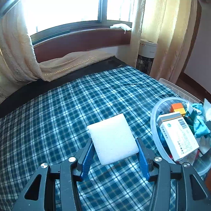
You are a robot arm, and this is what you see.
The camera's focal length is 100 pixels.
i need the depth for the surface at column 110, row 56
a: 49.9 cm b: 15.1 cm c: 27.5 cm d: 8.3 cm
a: 49.9 cm

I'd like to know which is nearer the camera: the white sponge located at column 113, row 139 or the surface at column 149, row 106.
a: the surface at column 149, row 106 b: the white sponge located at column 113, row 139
b: the white sponge located at column 113, row 139

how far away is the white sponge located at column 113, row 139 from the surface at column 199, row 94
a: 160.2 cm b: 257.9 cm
b: 257.9 cm

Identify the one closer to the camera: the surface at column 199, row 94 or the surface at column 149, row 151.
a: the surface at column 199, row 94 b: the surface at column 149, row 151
b: the surface at column 149, row 151

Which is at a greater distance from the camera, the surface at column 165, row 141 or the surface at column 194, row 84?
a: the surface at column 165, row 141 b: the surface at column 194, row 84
b: the surface at column 194, row 84

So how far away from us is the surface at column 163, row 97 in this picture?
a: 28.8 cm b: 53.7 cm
a: 28.8 cm

